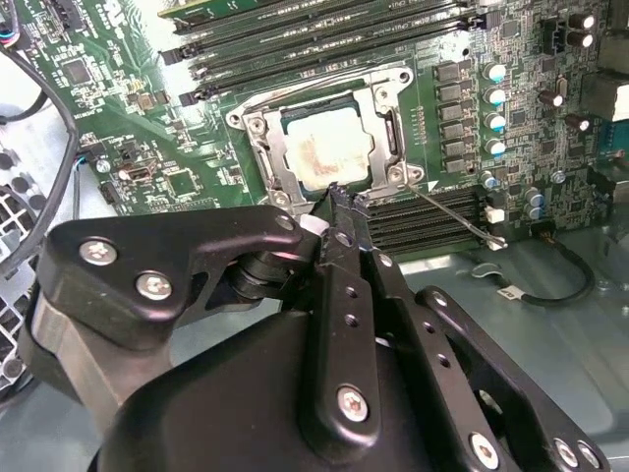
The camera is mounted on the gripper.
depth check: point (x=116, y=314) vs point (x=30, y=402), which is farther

point (x=30, y=402)

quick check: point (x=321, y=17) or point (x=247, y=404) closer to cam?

point (x=247, y=404)

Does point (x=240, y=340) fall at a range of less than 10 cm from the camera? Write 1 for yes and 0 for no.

1

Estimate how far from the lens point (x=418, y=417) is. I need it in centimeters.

7.4

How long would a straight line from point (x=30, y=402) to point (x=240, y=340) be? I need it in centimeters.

25.1

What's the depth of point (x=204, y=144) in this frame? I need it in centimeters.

22.5

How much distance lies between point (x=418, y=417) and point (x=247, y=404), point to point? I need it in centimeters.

3.4

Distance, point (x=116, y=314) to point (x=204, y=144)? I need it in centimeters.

17.6

